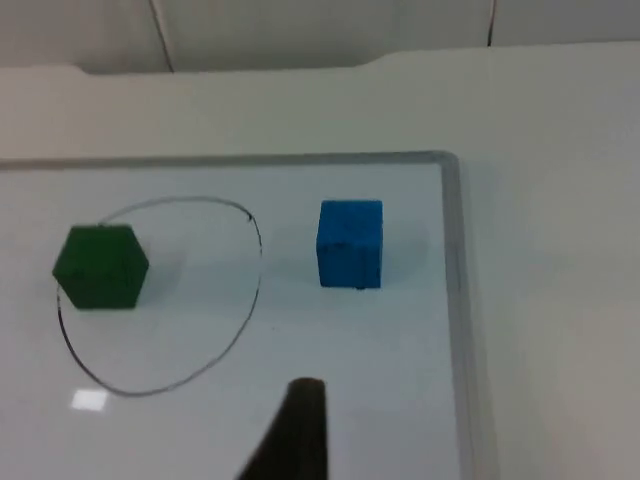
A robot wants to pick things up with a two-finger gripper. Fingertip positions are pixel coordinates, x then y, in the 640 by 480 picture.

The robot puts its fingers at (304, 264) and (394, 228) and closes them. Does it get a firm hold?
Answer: Yes

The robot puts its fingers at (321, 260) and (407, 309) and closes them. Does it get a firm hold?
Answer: No

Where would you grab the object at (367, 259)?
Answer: [[309, 247], [395, 249]]

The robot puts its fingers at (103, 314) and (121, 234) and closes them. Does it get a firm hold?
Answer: Yes

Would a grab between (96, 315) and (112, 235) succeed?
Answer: Yes

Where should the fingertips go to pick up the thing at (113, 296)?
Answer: [[62, 309], [152, 244]]

